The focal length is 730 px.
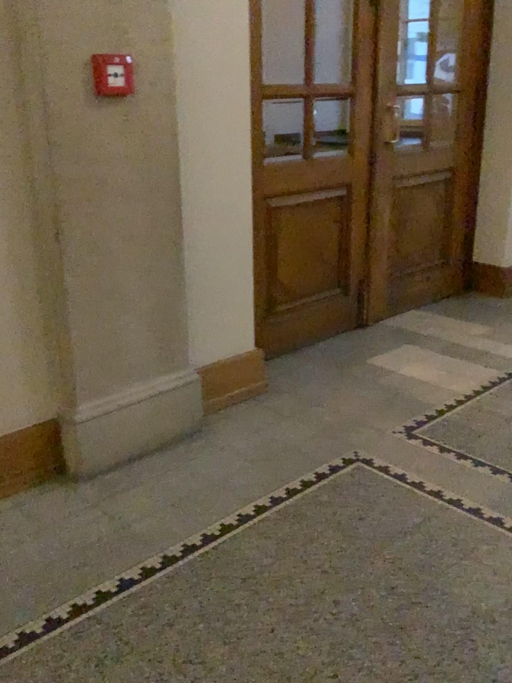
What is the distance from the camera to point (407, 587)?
2.21 m

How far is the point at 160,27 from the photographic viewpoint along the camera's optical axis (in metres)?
2.62

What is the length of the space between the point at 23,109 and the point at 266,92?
1.48 m

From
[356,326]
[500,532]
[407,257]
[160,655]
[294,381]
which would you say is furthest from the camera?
[407,257]

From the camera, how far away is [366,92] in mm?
4022

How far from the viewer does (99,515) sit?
2606mm

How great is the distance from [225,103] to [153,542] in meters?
1.81

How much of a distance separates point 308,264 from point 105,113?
177 cm

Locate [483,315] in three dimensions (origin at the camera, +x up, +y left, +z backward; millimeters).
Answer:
(166, -1469, -4659)

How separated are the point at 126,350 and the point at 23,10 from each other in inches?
49.9

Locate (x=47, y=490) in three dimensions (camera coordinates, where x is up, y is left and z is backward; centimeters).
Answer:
(-56, 78, -276)

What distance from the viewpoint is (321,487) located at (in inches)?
107

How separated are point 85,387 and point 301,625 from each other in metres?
1.23

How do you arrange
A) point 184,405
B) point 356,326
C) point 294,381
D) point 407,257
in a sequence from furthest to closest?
point 407,257 → point 356,326 → point 294,381 → point 184,405

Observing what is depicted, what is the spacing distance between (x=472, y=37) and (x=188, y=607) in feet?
13.4

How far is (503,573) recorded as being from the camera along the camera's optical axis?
2.27 m

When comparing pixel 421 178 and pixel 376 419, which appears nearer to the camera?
pixel 376 419

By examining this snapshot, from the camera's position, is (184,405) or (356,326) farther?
(356,326)

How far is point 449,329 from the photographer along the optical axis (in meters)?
4.41

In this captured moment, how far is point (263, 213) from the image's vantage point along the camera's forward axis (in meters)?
3.73

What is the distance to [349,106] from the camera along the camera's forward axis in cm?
398

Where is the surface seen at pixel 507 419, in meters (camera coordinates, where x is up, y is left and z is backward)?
(-0.35, -1.14, -3.29)

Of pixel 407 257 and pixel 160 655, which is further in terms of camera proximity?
pixel 407 257
